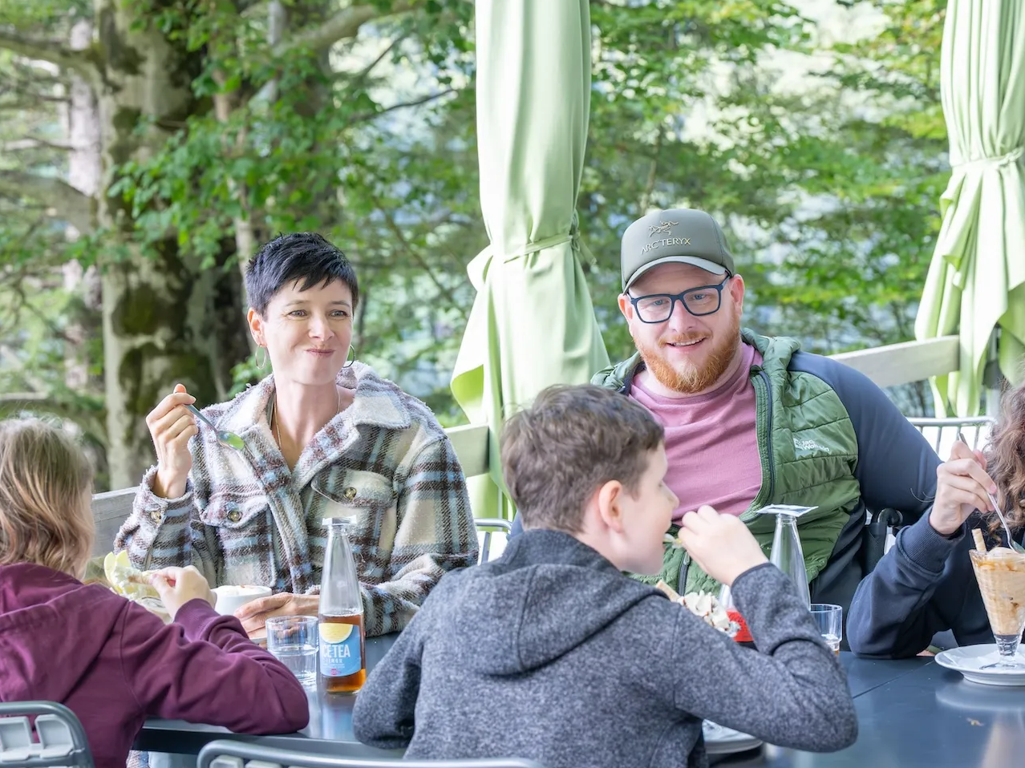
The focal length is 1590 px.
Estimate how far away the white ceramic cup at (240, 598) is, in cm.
244.9
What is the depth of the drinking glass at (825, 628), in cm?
211.5
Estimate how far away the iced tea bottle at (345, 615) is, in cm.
220.5
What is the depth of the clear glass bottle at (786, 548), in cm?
212.1
